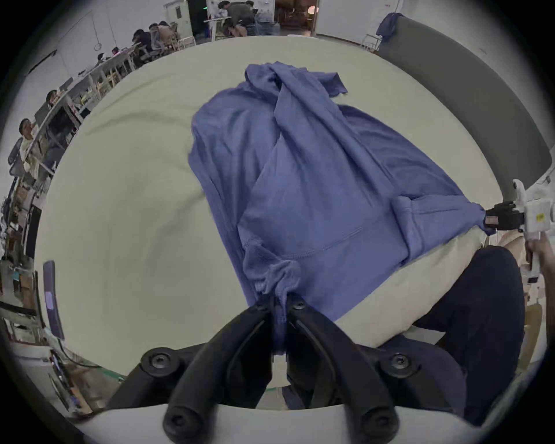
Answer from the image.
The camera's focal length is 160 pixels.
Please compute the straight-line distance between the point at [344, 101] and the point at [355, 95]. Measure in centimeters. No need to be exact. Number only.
6
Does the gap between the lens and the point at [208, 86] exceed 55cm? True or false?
false
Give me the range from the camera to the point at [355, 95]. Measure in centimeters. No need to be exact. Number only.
27
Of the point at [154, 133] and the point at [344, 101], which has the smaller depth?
point at [154, 133]
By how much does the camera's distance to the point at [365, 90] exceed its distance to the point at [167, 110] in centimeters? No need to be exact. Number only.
7
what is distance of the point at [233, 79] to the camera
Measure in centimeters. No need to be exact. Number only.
26
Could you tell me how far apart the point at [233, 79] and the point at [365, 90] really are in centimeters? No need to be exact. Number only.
32
